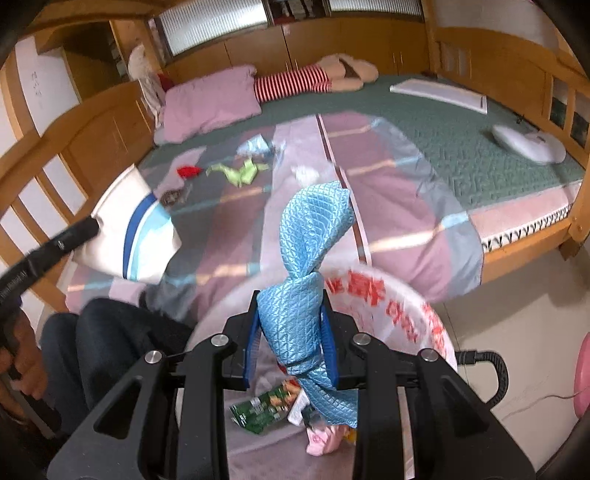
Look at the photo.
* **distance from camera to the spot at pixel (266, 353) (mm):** 319
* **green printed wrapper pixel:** (262, 406)
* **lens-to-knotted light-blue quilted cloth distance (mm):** 114
